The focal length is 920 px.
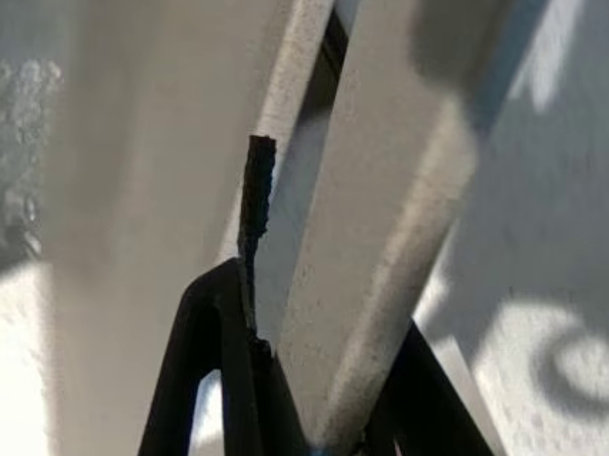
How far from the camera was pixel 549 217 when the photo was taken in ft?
1.18

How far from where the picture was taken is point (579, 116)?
358 mm

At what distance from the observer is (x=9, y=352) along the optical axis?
0.38m

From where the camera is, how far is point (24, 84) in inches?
26.25

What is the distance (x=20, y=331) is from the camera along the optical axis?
0.37 meters

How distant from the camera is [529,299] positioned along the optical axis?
360 millimetres

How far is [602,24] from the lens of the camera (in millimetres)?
357

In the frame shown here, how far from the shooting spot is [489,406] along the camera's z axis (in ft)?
1.19
